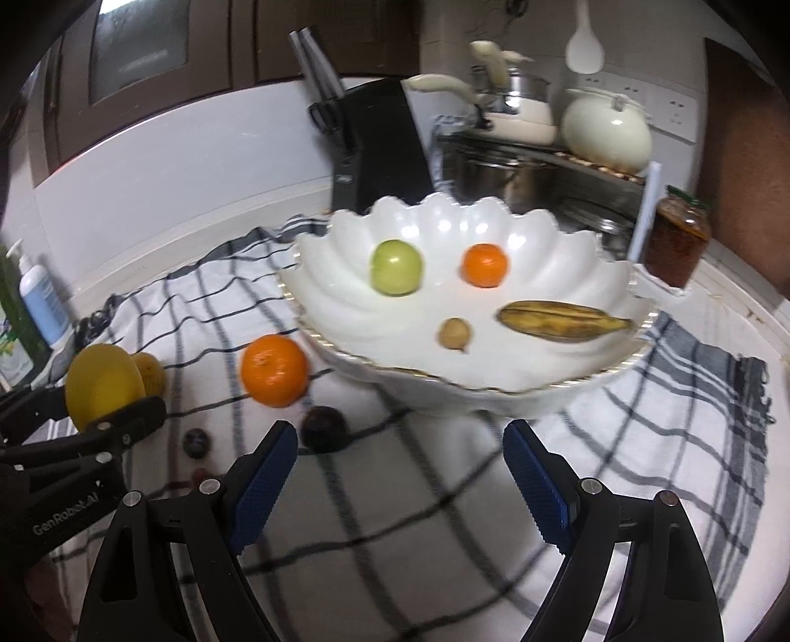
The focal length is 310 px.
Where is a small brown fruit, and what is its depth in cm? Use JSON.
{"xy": [454, 335], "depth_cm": 20.7}
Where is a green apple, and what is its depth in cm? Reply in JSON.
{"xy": [396, 266], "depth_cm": 24.8}
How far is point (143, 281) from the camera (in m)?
0.347
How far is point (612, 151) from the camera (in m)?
0.303
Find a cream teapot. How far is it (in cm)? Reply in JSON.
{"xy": [607, 131], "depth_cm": 28.6}
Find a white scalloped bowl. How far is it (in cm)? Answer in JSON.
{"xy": [567, 389], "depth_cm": 10.9}
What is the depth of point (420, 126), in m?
0.455
